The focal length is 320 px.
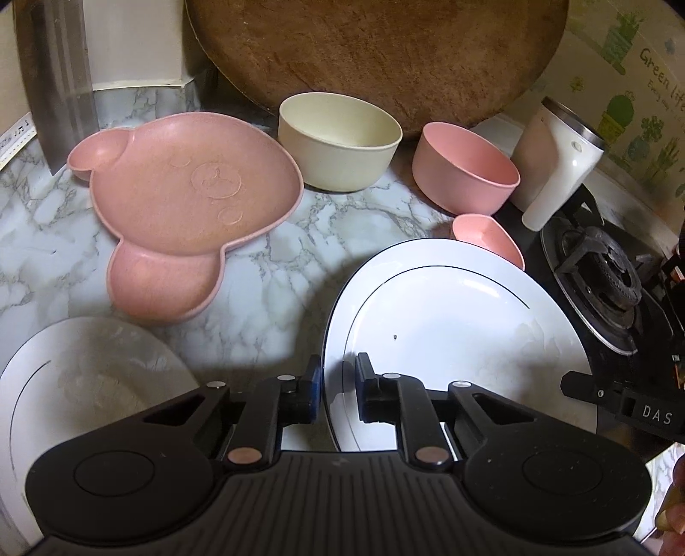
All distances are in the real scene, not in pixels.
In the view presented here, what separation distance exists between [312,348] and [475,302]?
4.65 inches

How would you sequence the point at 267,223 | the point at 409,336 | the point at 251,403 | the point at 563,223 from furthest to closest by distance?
the point at 563,223 → the point at 267,223 → the point at 409,336 → the point at 251,403

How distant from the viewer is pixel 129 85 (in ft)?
0.803

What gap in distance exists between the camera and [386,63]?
257 mm

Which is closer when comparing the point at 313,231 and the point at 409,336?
the point at 409,336

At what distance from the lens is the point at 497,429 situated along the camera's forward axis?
6.5 cm

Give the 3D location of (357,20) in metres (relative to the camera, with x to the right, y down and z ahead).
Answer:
(0.018, -0.240, 0.218)

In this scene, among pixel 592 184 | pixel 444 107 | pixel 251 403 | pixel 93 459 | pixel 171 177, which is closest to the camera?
pixel 93 459

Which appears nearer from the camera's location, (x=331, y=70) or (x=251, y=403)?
(x=251, y=403)

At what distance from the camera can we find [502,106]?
0.294 metres

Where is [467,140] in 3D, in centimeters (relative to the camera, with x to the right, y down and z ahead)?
(14.5, -16.2, 31.4)

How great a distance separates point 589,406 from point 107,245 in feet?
1.193

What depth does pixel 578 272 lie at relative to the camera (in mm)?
280

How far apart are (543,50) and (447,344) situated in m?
0.329

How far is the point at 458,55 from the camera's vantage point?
246mm

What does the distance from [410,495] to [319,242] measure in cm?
20.5

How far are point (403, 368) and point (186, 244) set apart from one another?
164 mm

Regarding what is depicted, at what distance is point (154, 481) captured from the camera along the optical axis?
1.78 inches

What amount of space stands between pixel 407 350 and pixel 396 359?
0.034 ft

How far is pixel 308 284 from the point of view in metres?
0.214

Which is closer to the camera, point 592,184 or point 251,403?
point 251,403

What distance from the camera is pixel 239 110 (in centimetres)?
33.9

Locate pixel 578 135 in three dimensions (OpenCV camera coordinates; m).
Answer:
(0.240, -0.149, 0.226)
